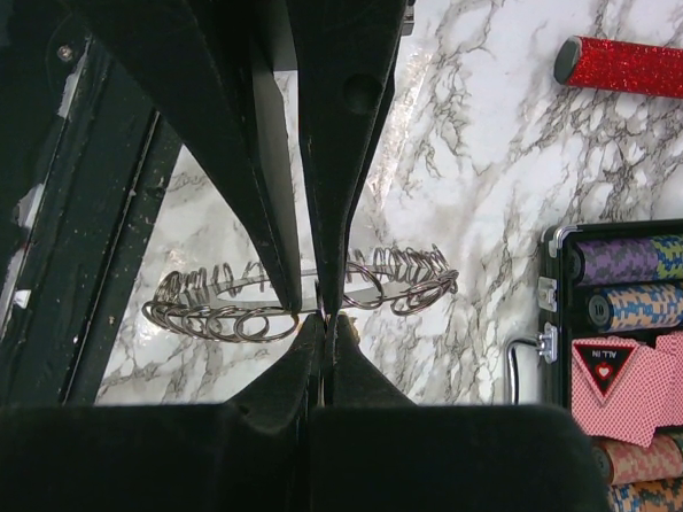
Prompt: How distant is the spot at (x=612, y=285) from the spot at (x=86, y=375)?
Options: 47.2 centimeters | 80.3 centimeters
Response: 47.2 centimeters

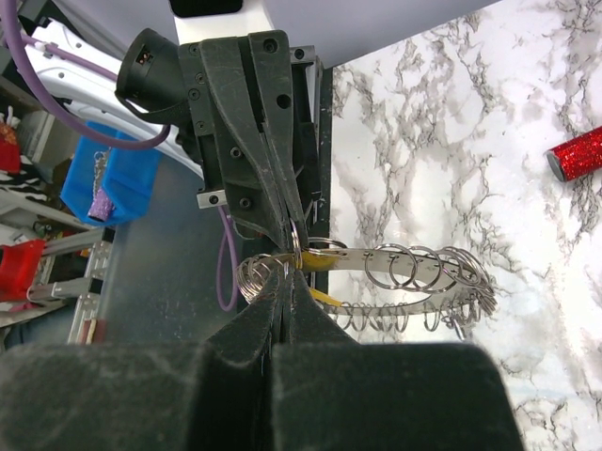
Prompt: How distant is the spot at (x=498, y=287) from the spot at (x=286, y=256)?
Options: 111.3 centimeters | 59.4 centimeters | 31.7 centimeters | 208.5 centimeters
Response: 31.7 centimeters

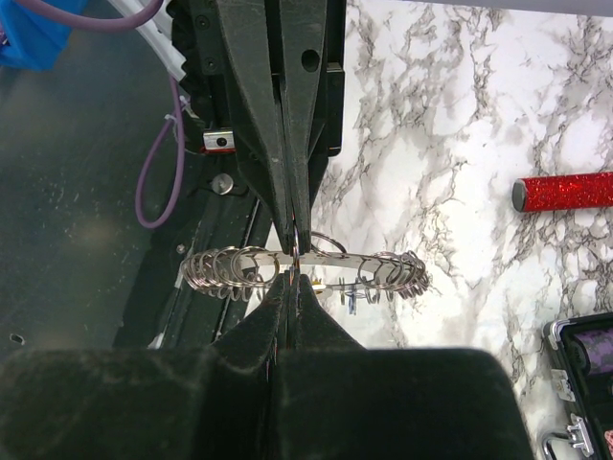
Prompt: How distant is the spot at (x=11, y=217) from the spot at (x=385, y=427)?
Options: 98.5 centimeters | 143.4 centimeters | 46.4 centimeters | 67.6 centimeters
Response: 67.6 centimeters

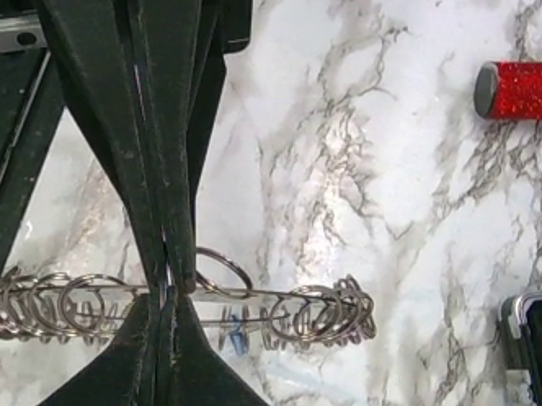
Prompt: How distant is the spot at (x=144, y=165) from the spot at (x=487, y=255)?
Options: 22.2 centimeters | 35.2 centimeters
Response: 35.2 centimeters

